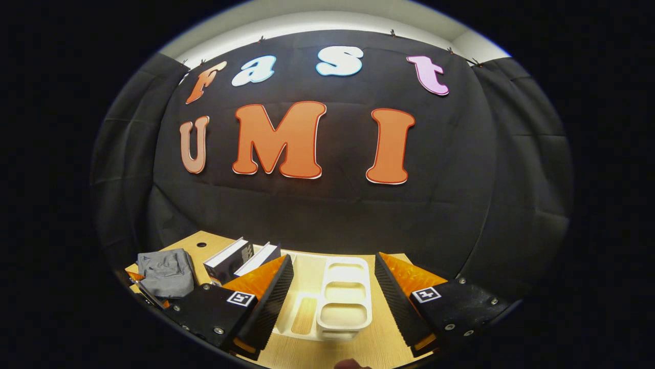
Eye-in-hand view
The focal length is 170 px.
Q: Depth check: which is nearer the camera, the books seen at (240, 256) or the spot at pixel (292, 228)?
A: books seen at (240, 256)
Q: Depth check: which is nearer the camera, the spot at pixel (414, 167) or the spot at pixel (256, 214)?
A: spot at pixel (414, 167)
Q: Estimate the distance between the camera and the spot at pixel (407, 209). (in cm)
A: 59.0
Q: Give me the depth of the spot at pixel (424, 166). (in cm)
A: 53.7
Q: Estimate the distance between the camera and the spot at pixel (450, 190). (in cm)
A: 55.4
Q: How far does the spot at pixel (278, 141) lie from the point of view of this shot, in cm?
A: 54.1
